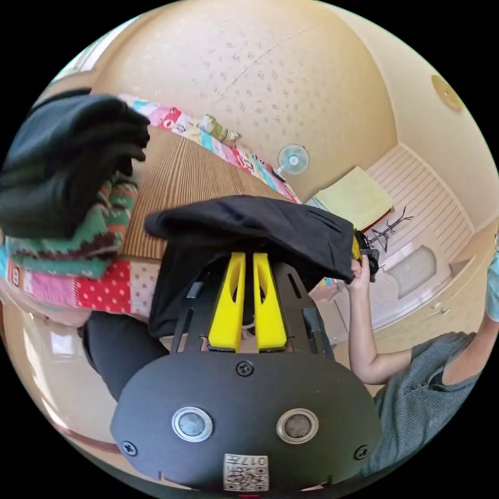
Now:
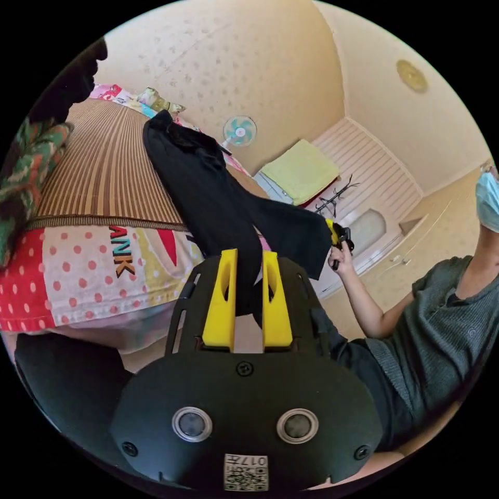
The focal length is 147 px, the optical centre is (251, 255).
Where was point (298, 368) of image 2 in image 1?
on the gripper
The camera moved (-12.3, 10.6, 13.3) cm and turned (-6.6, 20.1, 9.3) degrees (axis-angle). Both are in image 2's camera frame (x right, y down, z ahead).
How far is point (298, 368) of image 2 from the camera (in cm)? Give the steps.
In image 1: it moves with the camera, so can't triangulate
Estimated depth ~ 4.6 cm
